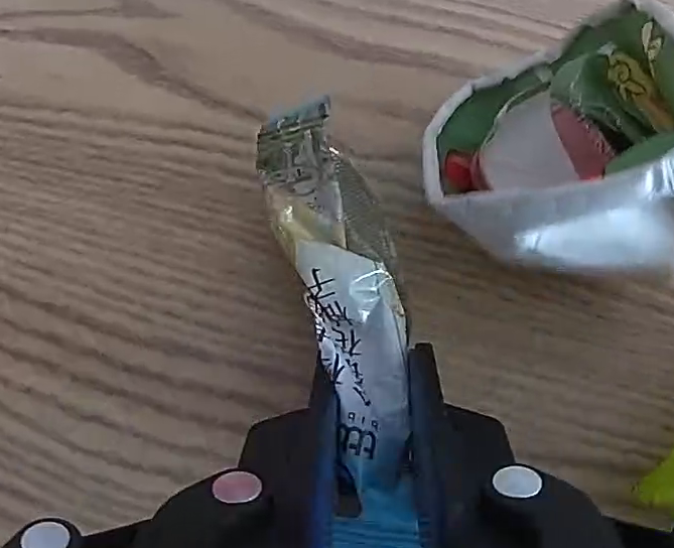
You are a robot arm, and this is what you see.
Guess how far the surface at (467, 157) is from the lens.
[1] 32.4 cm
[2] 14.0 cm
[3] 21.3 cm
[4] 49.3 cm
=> 2
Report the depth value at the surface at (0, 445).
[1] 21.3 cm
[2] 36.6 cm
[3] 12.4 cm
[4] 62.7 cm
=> 3
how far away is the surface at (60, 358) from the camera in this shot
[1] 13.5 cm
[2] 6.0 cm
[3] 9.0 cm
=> 1
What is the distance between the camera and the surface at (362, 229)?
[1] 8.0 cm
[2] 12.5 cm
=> 2
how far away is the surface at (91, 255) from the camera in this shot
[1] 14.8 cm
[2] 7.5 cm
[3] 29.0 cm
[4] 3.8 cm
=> 1
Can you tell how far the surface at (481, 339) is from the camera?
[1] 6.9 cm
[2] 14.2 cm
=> 2
